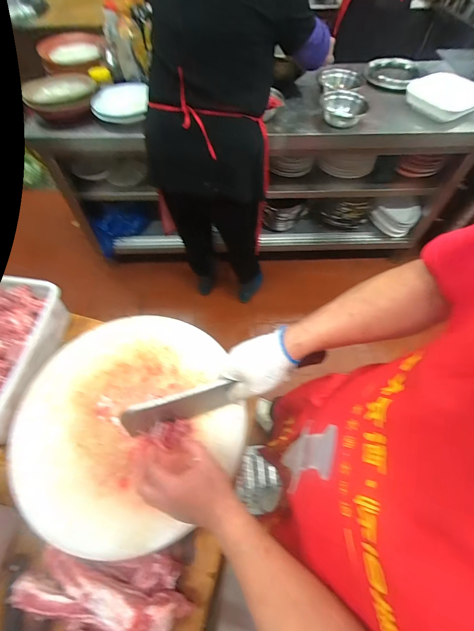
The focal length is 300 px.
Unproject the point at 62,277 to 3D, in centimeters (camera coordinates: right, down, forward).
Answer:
(-100.7, -22.0, 173.1)

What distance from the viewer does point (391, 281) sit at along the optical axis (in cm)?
39.0

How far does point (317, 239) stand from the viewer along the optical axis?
164.2 centimetres

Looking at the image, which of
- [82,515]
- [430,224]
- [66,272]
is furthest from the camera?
[66,272]

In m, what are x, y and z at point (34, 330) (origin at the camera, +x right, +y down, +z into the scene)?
(-0.436, 0.032, 0.645)

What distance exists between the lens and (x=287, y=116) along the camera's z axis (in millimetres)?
1165

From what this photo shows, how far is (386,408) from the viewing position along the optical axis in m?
0.287

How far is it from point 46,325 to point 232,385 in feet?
1.502

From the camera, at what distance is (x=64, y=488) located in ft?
1.636

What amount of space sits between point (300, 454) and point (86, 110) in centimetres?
156.3

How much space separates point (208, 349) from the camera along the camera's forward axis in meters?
0.607

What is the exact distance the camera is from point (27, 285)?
0.695 meters

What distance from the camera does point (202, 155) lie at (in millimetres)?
879

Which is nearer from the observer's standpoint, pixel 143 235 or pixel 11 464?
pixel 11 464

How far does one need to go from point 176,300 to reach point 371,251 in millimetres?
1114

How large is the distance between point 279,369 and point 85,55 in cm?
165.8

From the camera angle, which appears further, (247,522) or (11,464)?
(11,464)

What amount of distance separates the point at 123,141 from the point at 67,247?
79.2 cm

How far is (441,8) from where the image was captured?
180.6cm

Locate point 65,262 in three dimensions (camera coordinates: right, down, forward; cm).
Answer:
(-98.2, -30.5, 171.7)

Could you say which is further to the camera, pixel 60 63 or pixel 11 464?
pixel 60 63

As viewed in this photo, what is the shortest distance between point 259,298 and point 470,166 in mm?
1094

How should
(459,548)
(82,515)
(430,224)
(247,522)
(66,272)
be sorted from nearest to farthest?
(459,548) < (247,522) < (82,515) < (430,224) < (66,272)
